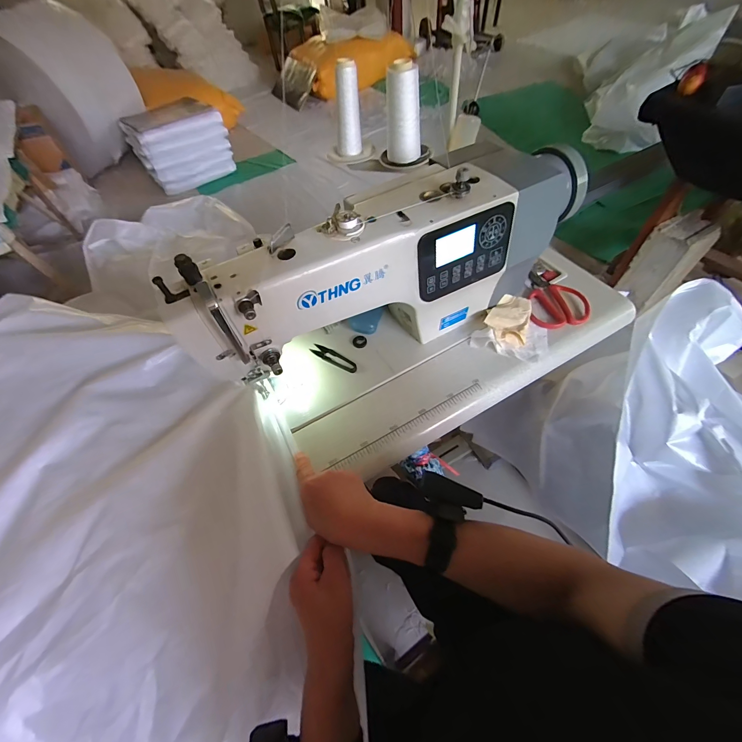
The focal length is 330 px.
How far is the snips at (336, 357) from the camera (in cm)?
58.9
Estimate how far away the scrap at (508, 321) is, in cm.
58.4
